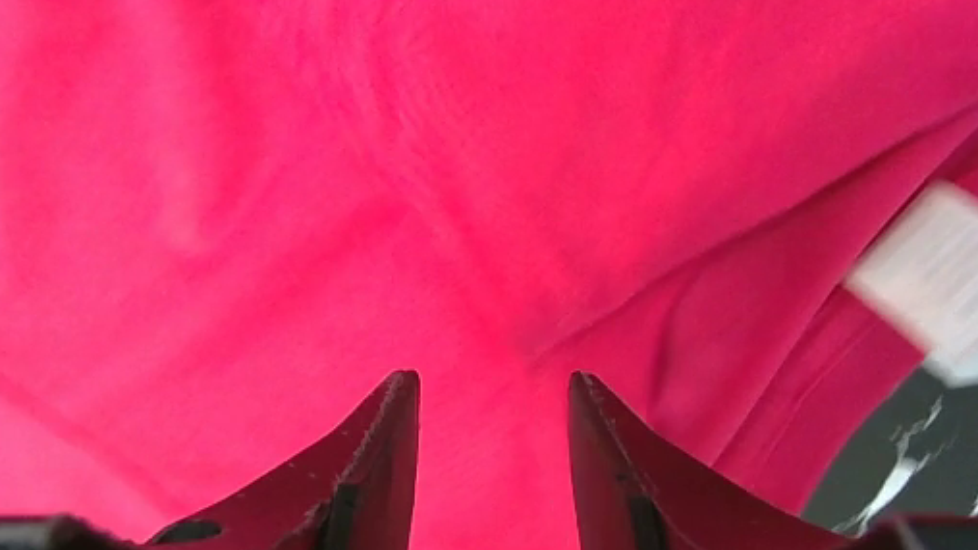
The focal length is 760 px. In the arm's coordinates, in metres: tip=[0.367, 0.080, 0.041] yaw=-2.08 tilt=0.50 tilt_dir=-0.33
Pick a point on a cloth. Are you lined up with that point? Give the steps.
Cloth: at (274, 114)
Spot straight below the gripper: (503, 333)
Gap right in the image ~ -0.049 m
Gap up in the image ~ 0.049 m
Image right, in the arm's axes = (cos(yaw), sin(yaw)) = (cos(-2.08), sin(-2.08)) = (-0.487, -0.873)
Image up, in the arm's axes = (-sin(yaw), cos(yaw)) = (0.873, -0.487)
Move = gap right * image right + gap up * image up = -0.049 * (-0.487, -0.873) + 0.049 * (0.873, -0.487) = (0.067, 0.019) m
Target = tip + move = (0.367, 0.080) + (0.067, 0.019) = (0.434, 0.099) m
Distance to move = sqrt(0.067**2 + 0.019**2) = 0.070 m
Lined up (within 0.02 m)? 0.070 >= 0.02, so no
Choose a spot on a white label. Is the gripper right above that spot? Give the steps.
White label: at (957, 275)
Spot straight below the gripper: (503, 333)
Gap right in the image ~ 0.089 m
Gap up in the image ~ 0.022 m
Image right, in the arm's axes = (cos(yaw), sin(yaw)) = (cos(-2.08), sin(-2.08)) = (-0.487, -0.873)
Image up, in the arm's axes = (-sin(yaw), cos(yaw)) = (0.873, -0.487)
Move = gap right * image right + gap up * image up = 0.089 * (-0.487, -0.873) + 0.022 * (0.873, -0.487) = (-0.024, -0.088) m
Target = tip + move = (0.367, 0.080) + (-0.024, -0.088) = (0.343, -0.008) m
Distance to move = sqrt((-0.024)**2 + (-0.088)**2) = 0.091 m
Lined up (within 0.02 m)? 0.091 >= 0.02, so no
